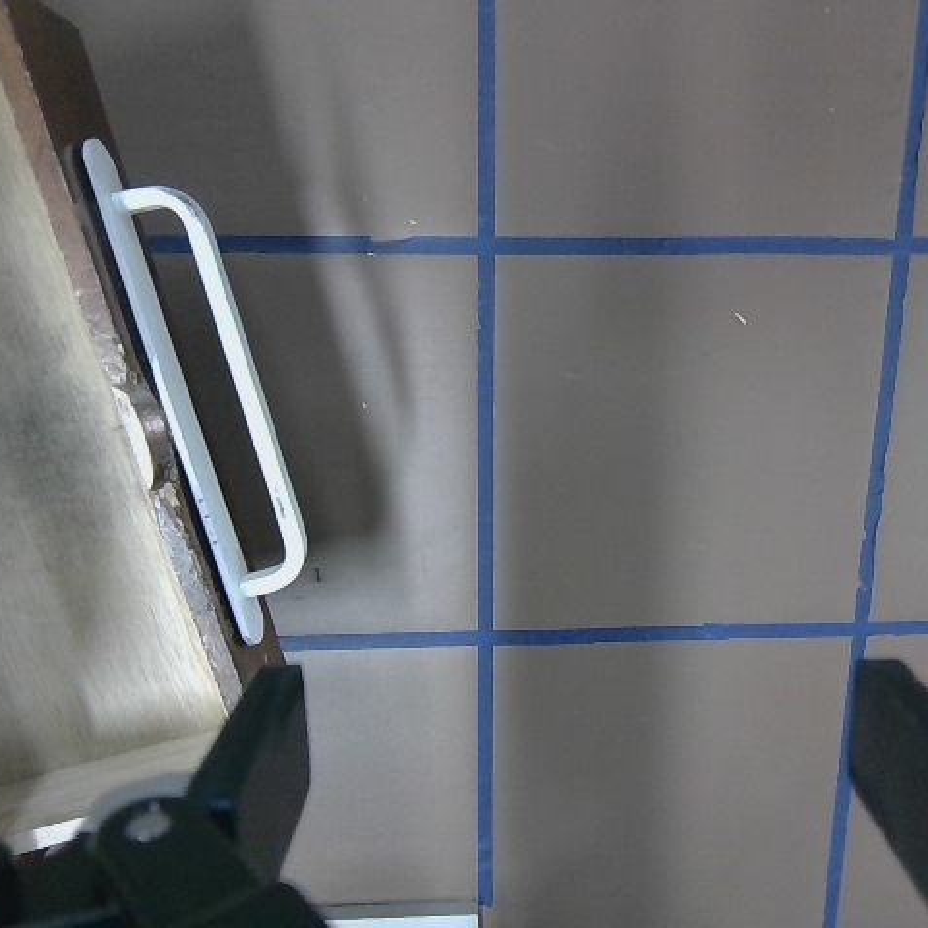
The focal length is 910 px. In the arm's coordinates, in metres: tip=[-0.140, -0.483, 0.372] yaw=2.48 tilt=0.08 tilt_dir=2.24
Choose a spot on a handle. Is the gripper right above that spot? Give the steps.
Handle: at (120, 203)
Going straight down, the gripper lands at: (498, 385)
Error right in the picture ≈ -0.145 m
Error up in the picture ≈ 0.094 m
Picture right, in the arm's axes = (cos(yaw), sin(yaw)) = (cos(2.48), sin(2.48)) = (-0.789, 0.614)
Picture up, in the arm's axes = (-sin(yaw), cos(yaw)) = (-0.614, -0.789)
Move = error right * picture right + error up * picture up = -0.145 * (-0.789, 0.614) + 0.094 * (-0.614, -0.789) = (0.057, -0.163) m
Goal = tip + move = (-0.140, -0.483) + (0.057, -0.163) = (-0.083, -0.646) m
Distance to move = sqrt(0.057^2 + (-0.163)^2) = 0.173 m
Lined up (within 0.02 m)? 0.173 >= 0.02, so no
